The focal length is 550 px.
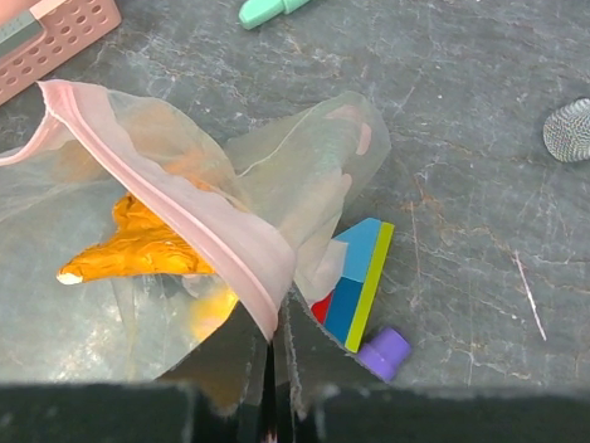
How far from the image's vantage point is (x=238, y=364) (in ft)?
0.284

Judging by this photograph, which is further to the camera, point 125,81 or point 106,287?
point 125,81

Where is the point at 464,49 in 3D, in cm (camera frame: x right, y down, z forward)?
(14.1, -14.3, 45.8)

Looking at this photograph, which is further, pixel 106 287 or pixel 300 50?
pixel 300 50

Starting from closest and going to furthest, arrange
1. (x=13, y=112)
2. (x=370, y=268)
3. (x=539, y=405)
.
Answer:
(x=539, y=405)
(x=370, y=268)
(x=13, y=112)

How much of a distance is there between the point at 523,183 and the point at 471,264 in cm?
8.0

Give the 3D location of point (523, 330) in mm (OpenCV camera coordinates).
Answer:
(173, 82, 415)

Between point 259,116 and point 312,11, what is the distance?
104mm

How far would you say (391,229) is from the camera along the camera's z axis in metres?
0.415

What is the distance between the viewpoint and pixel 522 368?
0.410 metres

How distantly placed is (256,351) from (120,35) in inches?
17.02

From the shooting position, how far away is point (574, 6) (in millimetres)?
466

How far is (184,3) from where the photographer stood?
465 mm

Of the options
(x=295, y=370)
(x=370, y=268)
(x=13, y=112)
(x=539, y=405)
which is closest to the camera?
(x=539, y=405)

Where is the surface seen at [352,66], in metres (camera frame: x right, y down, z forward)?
(0.048, -0.129, 0.455)

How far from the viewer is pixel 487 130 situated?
1.460 feet

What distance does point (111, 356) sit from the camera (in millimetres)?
399

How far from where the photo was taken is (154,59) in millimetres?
455

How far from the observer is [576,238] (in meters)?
0.429

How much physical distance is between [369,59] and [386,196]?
0.118 meters

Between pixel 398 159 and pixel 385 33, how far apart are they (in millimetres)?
111

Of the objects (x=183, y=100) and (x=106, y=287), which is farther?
(x=183, y=100)

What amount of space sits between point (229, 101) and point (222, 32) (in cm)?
6.3
